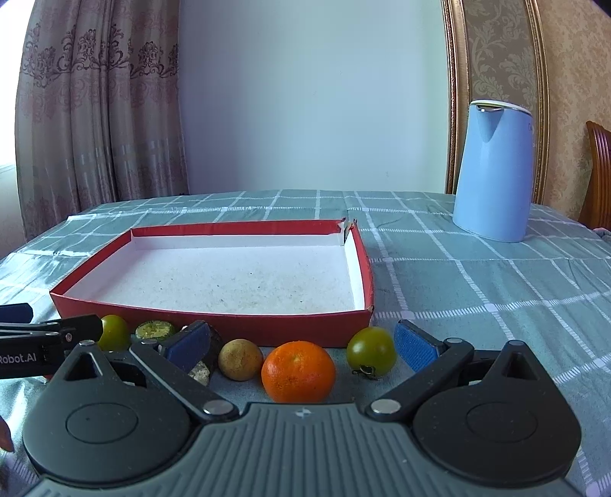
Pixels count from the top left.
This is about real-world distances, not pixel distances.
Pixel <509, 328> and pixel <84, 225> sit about 0.788 metres from each other.
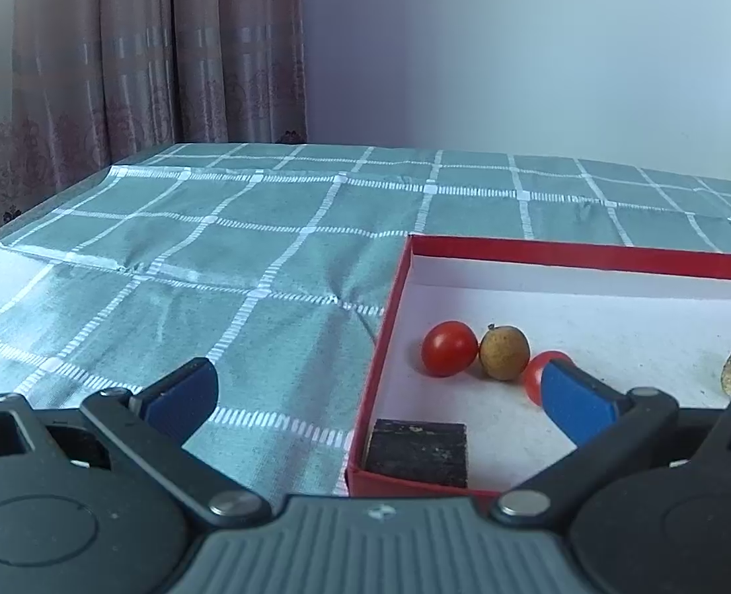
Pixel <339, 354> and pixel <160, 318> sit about 0.118 metres from each other.
